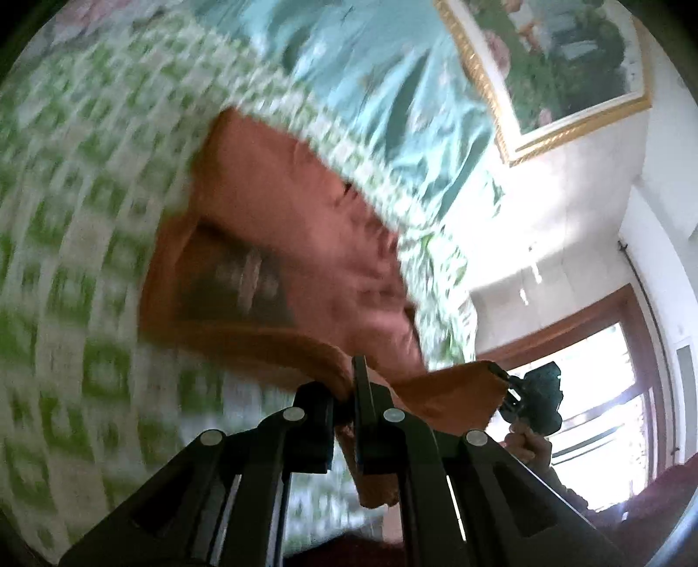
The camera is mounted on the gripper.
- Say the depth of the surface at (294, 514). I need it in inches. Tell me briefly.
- Approximately 8.6 inches.
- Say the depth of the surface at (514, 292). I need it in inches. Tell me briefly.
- Approximately 82.2 inches.
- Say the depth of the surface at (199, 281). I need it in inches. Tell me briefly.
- Approximately 8.8 inches.
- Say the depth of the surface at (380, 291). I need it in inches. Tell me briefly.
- Approximately 19.0 inches.
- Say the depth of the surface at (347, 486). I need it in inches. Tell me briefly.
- Approximately 11.2 inches.
